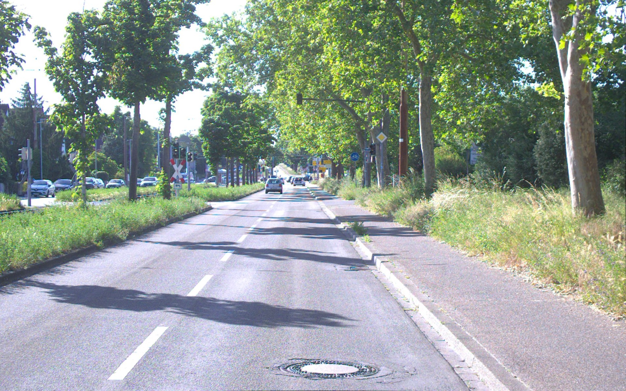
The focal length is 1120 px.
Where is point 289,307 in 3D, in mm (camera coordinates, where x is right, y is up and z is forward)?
(-256, -1362, 13231)

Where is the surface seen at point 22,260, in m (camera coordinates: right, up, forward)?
(-4.31, -1.02, 16.69)

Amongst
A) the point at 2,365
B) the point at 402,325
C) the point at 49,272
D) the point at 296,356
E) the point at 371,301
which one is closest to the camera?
the point at 2,365

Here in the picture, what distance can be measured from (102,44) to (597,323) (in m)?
19.9

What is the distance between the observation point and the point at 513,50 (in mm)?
32060

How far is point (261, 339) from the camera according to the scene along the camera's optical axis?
10.6 meters

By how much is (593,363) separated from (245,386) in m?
2.74

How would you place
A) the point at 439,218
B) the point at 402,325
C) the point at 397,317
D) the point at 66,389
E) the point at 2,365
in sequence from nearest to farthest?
the point at 66,389
the point at 2,365
the point at 402,325
the point at 397,317
the point at 439,218

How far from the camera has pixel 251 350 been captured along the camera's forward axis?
982 cm

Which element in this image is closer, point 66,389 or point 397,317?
point 66,389

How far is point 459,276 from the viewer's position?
53.6 ft

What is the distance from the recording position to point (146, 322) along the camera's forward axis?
11.6 metres

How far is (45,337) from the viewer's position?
10.4 m

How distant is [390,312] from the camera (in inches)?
509

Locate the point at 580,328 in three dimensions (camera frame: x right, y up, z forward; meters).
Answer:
(2.56, -1.30, 10.61)

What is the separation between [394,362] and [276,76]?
4630cm

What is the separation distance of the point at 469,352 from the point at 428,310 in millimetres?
3310

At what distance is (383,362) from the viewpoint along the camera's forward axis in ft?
30.8

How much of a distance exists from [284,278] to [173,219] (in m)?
19.4

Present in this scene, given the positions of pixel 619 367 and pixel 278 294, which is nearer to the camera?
pixel 619 367

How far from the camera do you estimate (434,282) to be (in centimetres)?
1545

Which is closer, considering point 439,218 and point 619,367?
point 619,367

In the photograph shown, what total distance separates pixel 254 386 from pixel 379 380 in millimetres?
963
